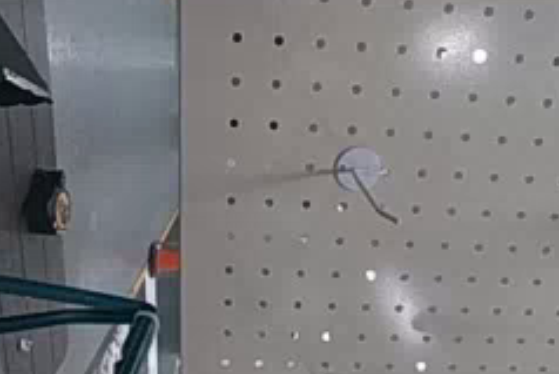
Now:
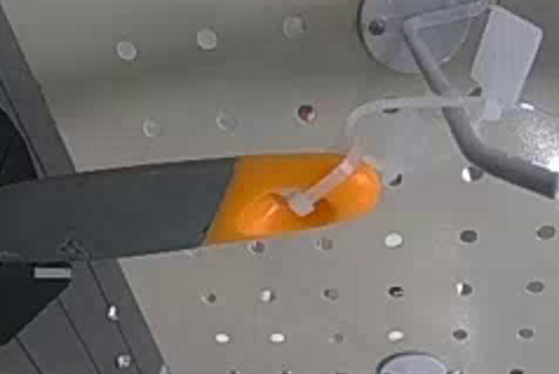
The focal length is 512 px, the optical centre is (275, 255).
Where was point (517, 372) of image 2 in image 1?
[422, 173]
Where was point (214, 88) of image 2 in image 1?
out of view
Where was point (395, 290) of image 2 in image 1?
[356, 89]
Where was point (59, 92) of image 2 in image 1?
out of view
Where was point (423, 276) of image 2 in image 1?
[374, 78]
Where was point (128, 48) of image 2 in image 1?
out of view
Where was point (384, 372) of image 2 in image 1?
[339, 166]
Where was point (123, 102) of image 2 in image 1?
out of view
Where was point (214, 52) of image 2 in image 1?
out of view
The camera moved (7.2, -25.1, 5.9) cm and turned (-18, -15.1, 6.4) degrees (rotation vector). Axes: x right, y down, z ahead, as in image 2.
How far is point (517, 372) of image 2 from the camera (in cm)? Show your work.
Match in image 1: (422, 173)
Lens distortion: small
Without the rotation = (422, 173) rotated by (18, 15.1, -6.4) degrees = (592, -62)
Shift in y = -62 − 372 = -434 px
Pixels from centre = -62 − 255 = -317 px
Depth = (focal length × move down − pixels from centre × move ahead) / shift = (512 × (-25.1) − (-317) × 5.9) / (-434) = (-12851.2 − (-1870.3)) / (-434) = -10980.9 / (-434) = 25.3 cm
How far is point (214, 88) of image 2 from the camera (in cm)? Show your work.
Match in image 1: out of view, so can't triangulate
Depth by eye ≈ 17.7 cm
